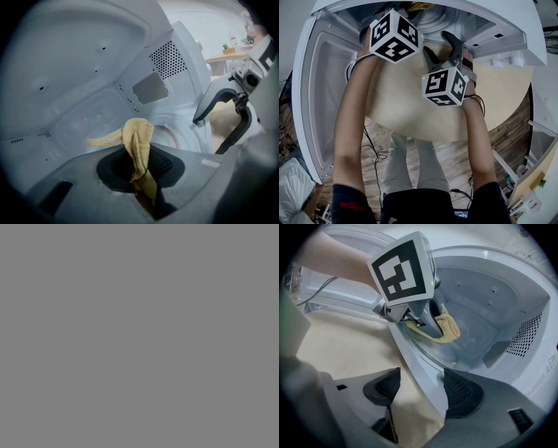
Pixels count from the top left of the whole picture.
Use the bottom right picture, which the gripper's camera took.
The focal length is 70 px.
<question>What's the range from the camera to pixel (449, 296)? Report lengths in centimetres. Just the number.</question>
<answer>27.5</answer>
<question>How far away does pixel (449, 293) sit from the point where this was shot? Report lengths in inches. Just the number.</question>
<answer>9.9</answer>
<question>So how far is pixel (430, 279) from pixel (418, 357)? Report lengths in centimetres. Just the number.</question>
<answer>11.8</answer>
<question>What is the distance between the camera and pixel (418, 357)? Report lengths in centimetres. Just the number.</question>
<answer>11.0</answer>
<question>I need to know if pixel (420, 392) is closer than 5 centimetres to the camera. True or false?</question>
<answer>false</answer>
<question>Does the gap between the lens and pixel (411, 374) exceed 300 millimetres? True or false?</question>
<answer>false</answer>
